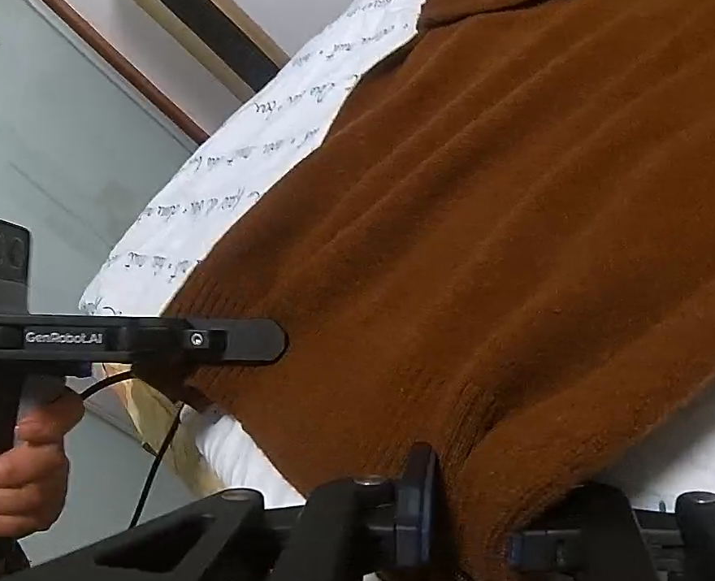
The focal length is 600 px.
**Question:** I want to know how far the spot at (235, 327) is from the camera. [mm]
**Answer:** 271 millimeters

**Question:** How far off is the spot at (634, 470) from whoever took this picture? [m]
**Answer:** 0.131 meters

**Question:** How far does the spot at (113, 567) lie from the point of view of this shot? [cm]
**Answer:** 6.6 centimeters

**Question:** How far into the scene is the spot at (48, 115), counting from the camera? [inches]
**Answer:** 43.2 inches

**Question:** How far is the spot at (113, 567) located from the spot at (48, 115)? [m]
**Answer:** 1.263 meters

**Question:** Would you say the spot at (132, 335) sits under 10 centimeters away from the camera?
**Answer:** No

